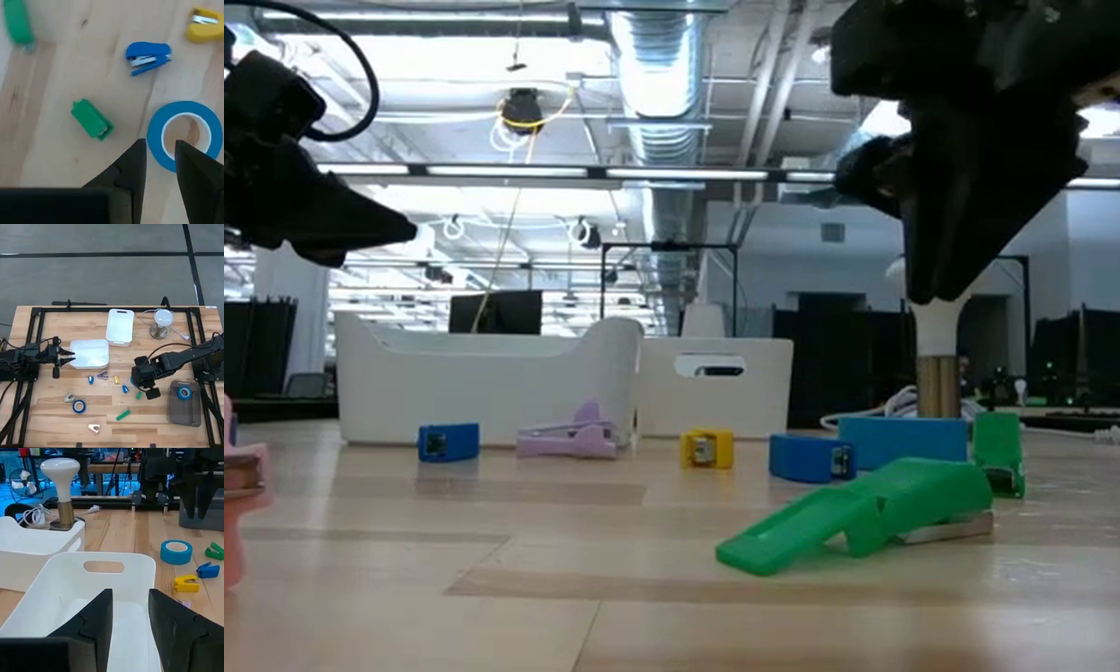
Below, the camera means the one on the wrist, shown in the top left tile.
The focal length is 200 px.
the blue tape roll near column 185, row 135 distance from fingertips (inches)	3.6
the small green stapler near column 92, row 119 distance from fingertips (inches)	3.1
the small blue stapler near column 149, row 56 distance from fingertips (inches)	3.8
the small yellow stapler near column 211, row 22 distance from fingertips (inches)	5.1
